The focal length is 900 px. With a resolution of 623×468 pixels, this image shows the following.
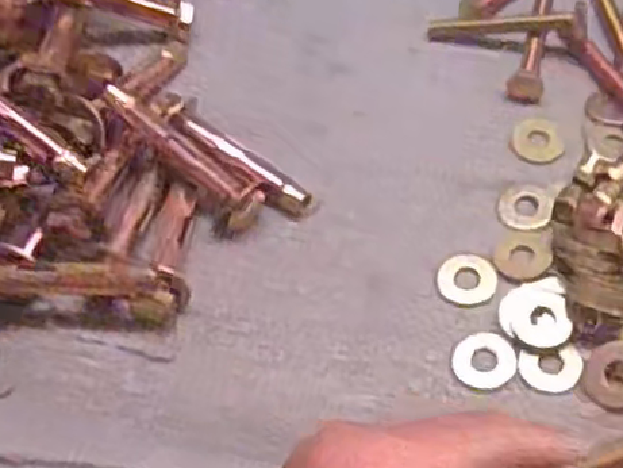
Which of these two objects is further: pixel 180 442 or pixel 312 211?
pixel 312 211

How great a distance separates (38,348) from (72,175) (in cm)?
5.8

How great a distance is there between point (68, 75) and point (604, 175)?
19.1cm

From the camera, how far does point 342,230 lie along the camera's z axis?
319 millimetres

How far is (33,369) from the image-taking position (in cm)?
29.1

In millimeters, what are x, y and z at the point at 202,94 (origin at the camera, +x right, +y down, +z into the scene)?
(-38, -52, 350)

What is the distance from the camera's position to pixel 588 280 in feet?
0.95

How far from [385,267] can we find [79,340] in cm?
10.0

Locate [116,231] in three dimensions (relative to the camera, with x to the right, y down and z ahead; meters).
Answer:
(-0.062, 0.000, 0.311)

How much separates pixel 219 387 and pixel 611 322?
0.414ft

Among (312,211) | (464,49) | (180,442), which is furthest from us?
(464,49)

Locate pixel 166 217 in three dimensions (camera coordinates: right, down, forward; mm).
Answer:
(-47, -5, 318)

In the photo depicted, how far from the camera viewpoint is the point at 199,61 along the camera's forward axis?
0.36 m

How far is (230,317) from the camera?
301 mm

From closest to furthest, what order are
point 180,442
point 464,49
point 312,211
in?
point 180,442, point 312,211, point 464,49

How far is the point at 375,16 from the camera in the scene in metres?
0.38

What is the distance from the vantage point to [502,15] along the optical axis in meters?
0.37

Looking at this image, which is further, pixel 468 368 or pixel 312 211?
pixel 312 211

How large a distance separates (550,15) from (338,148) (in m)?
0.11

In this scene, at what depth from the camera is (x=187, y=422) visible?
27.6 cm

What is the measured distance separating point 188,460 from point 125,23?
175 mm

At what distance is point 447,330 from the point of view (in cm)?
29.3

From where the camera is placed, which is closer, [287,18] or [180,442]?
[180,442]
